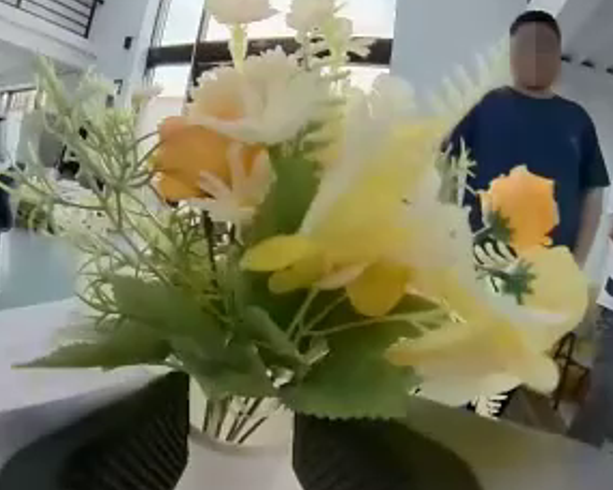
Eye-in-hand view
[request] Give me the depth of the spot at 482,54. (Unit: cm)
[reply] It's roughly 259.7cm from the lens.
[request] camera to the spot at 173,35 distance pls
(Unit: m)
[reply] Its depth is about 3.773m.
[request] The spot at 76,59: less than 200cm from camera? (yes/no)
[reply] No
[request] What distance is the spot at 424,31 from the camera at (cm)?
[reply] 275.2cm, roughly.
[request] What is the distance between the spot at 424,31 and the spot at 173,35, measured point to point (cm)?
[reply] Looks like 330.1cm.
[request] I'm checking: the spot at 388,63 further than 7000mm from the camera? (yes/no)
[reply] No
